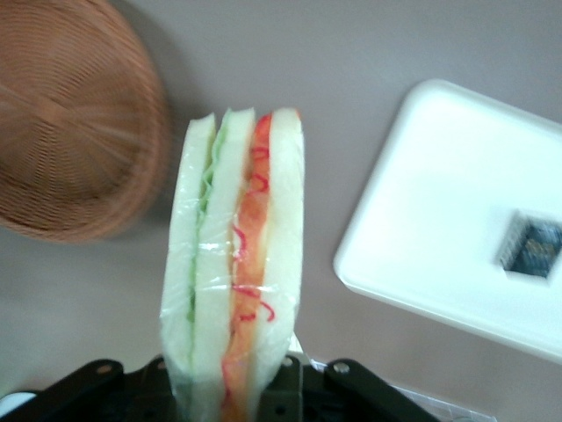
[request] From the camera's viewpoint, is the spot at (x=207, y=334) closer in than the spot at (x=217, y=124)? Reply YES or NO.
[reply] YES
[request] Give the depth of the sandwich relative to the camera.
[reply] 12.1 cm
